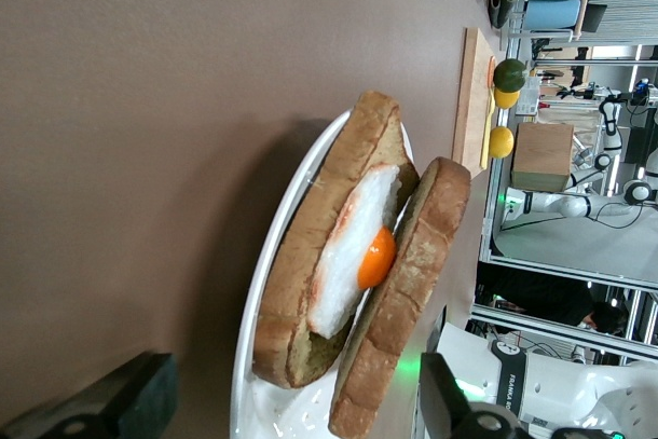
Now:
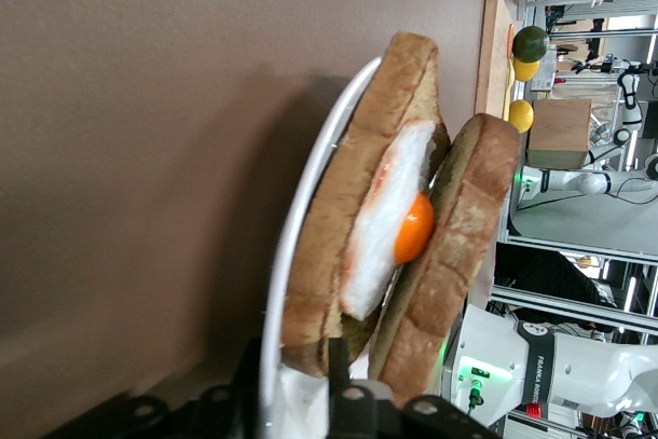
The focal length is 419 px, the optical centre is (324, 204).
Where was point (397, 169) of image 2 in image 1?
[360, 209]
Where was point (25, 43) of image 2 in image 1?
[58, 117]
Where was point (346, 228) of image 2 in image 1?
[314, 258]
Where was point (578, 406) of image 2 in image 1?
[547, 423]
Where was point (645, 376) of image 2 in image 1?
[610, 396]
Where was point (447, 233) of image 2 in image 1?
[402, 265]
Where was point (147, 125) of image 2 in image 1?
[147, 173]
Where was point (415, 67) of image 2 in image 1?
[378, 122]
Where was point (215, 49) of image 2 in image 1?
[207, 105]
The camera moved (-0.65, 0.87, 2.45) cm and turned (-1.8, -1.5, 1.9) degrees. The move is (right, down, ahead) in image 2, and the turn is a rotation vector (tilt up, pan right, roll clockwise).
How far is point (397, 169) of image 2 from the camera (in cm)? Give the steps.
Same point in image 1: (360, 209)
Lens distortion: small
Corrected for the turn = (360, 209) rotated by (1.8, 1.5, -1.9) degrees = (371, 194)
Shift in x = 371 - 397 = -26 px
Pixels from centre = 371 - 324 = 47 px
Depth = (focal length * move right - pixels from centre * move ahead) / shift = (419 * (-0.65) - 47 * 2.45) / (-26) = (-272.35 - 115.15) / (-26) = -387.5 / (-26) = 14.9 cm
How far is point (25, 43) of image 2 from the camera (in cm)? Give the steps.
Same point in image 1: (58, 117)
Lens distortion: small
Corrected for the turn = (58, 117) rotated by (1.8, 1.5, -1.9) degrees = (69, 113)
Shift in y = 113 - 43 = 70 px
Pixels from centre = 113 - 204 = -91 px
Depth = (focal length * move down - pixels from centre * move ahead) / shift = (419 * 0.87 - (-91) * 2.45) / 70 = (364.53 - (-222.95)) / 70 = 587.48 / 70 = 8.4 cm
